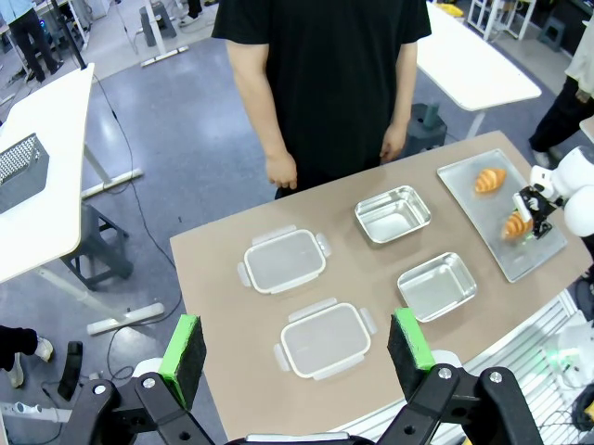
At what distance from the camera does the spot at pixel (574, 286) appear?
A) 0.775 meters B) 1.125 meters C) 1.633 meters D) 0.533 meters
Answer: C)
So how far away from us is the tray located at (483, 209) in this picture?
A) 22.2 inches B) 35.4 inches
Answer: B)
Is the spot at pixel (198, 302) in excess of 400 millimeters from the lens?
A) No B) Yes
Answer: B)
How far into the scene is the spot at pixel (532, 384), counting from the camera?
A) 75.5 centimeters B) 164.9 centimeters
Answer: A)
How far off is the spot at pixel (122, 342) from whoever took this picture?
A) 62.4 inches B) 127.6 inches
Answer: A)
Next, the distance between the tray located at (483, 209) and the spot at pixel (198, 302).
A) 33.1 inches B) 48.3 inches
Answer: A)
